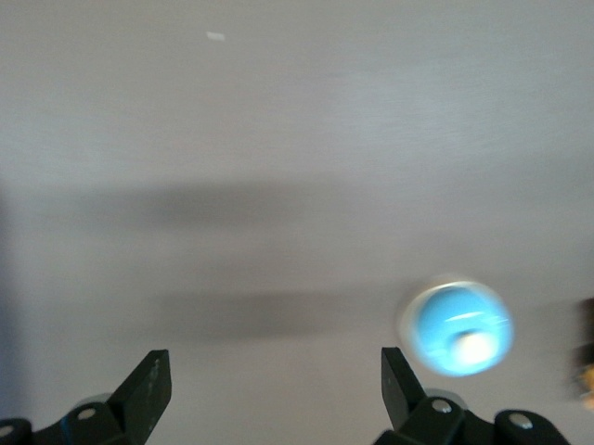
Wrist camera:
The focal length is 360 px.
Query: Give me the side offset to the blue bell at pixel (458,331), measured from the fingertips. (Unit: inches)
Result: 4.2 inches to the right
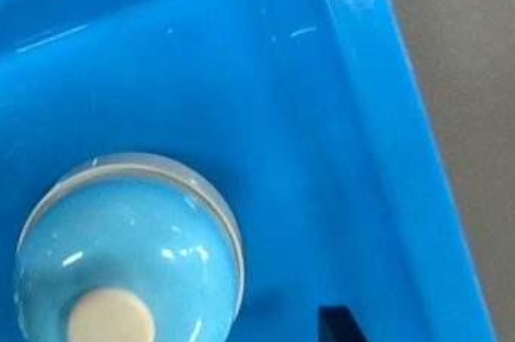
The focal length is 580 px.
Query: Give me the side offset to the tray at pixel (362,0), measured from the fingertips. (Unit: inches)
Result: 2.0 inches to the right
